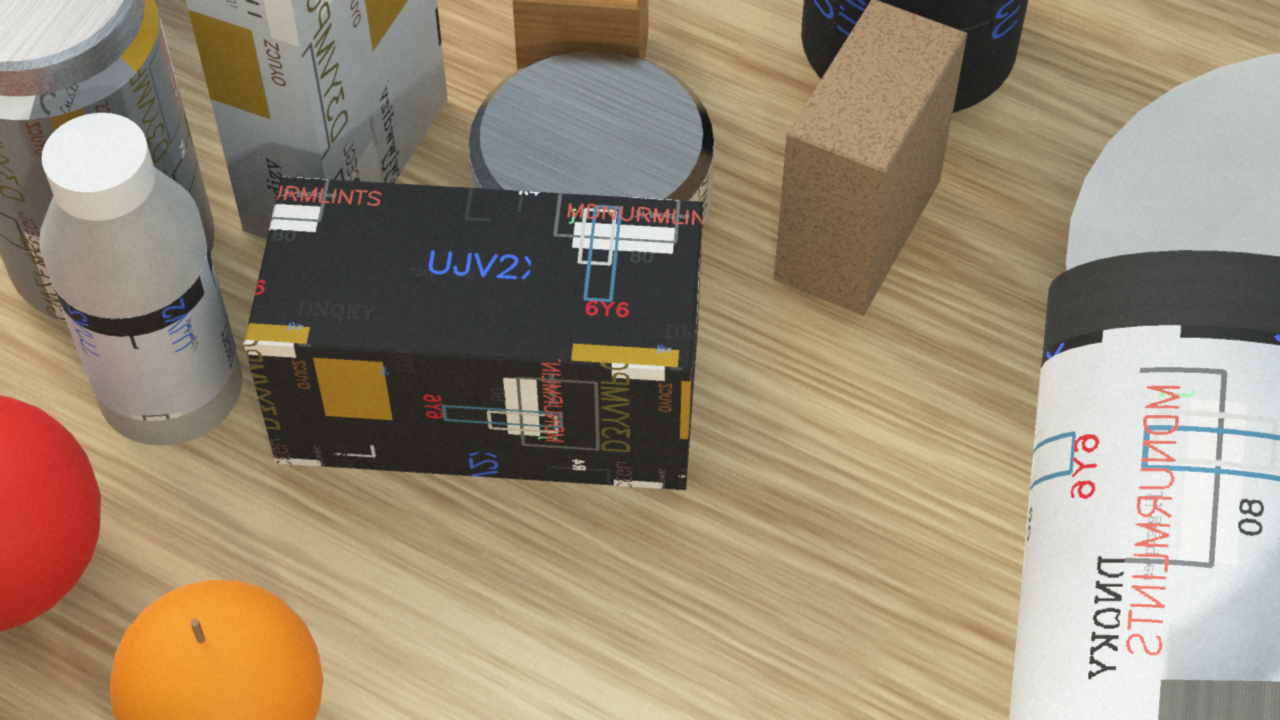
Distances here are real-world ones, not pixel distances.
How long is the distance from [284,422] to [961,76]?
27.2cm

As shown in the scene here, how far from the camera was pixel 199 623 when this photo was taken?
578 millimetres

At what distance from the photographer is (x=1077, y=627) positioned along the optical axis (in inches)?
15.41

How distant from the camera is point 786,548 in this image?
0.67 metres

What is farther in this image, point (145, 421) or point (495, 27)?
point (495, 27)

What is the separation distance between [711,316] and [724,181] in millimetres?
61

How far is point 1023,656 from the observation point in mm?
406

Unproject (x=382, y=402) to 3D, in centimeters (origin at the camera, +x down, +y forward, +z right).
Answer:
(1.3, 64.9, -8.0)

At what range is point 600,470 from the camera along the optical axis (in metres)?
0.67

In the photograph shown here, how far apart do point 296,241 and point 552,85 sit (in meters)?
0.13

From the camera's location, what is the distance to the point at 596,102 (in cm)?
72.9

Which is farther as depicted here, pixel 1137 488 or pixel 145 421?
pixel 145 421

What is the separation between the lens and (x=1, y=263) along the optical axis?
0.73 metres

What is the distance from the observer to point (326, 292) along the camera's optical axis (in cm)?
63.9

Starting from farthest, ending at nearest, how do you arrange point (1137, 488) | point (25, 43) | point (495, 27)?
1. point (495, 27)
2. point (25, 43)
3. point (1137, 488)

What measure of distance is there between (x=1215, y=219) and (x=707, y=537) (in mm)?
221

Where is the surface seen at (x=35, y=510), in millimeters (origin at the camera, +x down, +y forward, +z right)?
(44, 609, -176)

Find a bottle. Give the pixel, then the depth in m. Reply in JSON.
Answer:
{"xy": [136, 284], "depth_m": 0.621}
